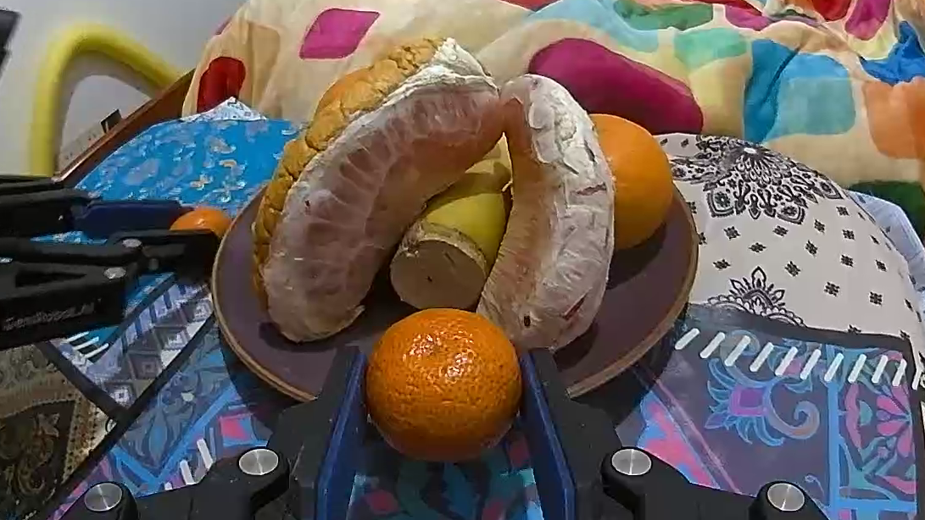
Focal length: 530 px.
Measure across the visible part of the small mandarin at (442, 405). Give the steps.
Real size ≈ 3.5 cm
Edges: (440, 460), (447, 309)
Apparent size = √((447 - 440)² + (460 - 309)²) = 151 px
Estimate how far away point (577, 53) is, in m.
0.398
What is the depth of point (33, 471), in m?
0.145
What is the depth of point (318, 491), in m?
0.073
